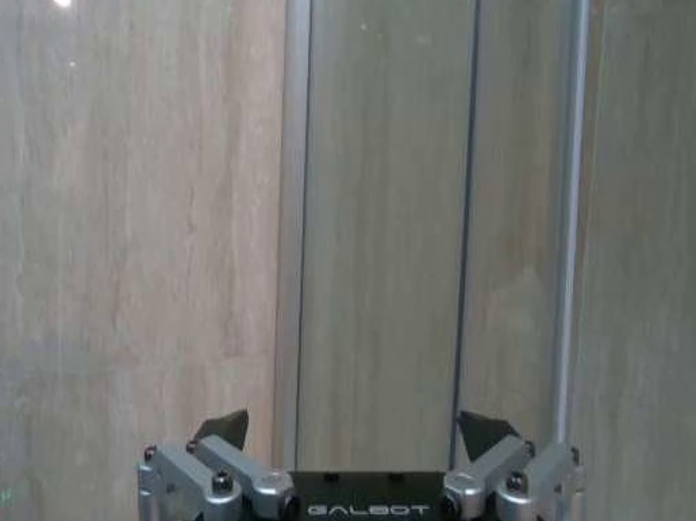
For this image, determine the depth of the spot at pixel (153, 502). Measure in centimeters. Round it. Write numbers in words. Answer: Fourteen centimetres.
Depth to the spot at pixel (119, 446), please. Measure in centimeters. Round it. Write numbers in words. Answer: Sixty-three centimetres.
Tell me the distance from the viewpoint to the spot at pixel (45, 240). Measure in centimeters. Round it. Write numbers in words. Answer: Fifty-seven centimetres.
What distance separates the spot at pixel (607, 178) from the camera (centimeters)? Round it. Write numbers in words. Answer: One hundred eleven centimetres.
Depth reading at the spot at pixel (427, 462) (centimeters)? Round it. Write numbers in words. Answer: Forty-six centimetres.
The spot at pixel (70, 215) from the spot at pixel (607, 178), distance (centimeters)? Round it. Write numbers in words. Answer: One hundred fourteen centimetres.
